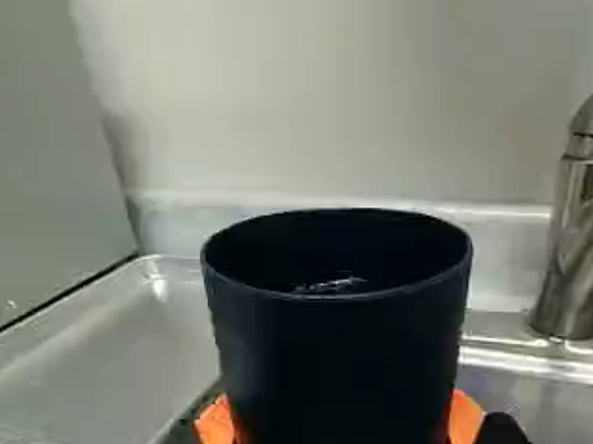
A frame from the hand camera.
Would you say the metal tray seen at 76,384 sits under 0.2 meters away from the camera? no
Would you say the point at 576,412 sits under 0.2 meters away from the camera? no
Would you say the point at 446,36 sits under 0.23 meters away from the camera? no
Would you say the point at 187,242 sits under 0.4 meters away from the camera? no
Would you say the point at 142,102 sits under 1 meter away from the camera? yes
Would you say the point at 146,172 sits under 0.3 meters away from the camera? no
Compute the norm of the vector from the point at 129,233 to the metal tray seen at 76,384. 0.230 meters
How far off is the point at 444,240 from whoever took this picture? 0.139 meters
